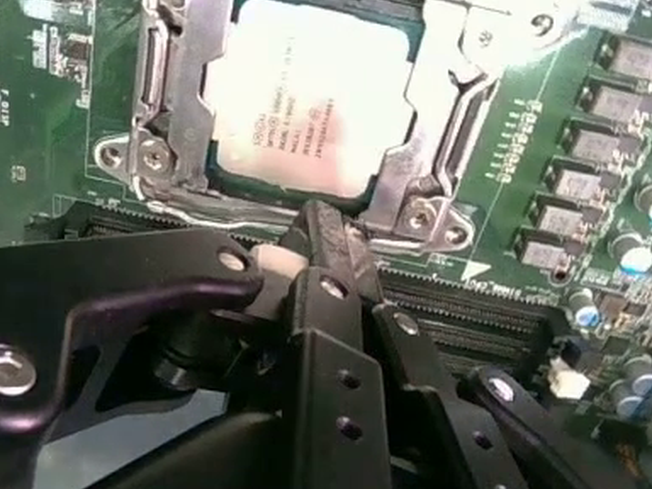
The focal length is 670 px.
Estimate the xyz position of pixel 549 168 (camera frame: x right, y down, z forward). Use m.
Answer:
(0.057, -0.019, 0.176)

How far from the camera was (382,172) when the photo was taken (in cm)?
17.0

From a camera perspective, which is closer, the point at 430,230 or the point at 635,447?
the point at 430,230

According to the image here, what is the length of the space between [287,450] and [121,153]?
0.121 meters

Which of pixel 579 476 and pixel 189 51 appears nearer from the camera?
pixel 579 476

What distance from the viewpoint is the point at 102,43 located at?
163mm

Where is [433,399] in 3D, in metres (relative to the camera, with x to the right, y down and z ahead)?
(0.016, 0.023, 0.101)

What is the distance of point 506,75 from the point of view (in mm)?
165

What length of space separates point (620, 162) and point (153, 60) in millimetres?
118

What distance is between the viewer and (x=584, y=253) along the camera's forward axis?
0.621 feet

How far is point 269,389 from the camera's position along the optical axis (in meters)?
0.098

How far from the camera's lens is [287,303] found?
0.115 m

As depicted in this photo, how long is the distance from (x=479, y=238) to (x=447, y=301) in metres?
0.021

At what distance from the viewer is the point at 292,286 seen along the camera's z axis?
120mm

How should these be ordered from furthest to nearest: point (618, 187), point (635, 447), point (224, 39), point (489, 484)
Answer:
point (635, 447) → point (618, 187) → point (224, 39) → point (489, 484)

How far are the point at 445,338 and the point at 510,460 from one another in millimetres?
107

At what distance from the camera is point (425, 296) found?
0.194 m
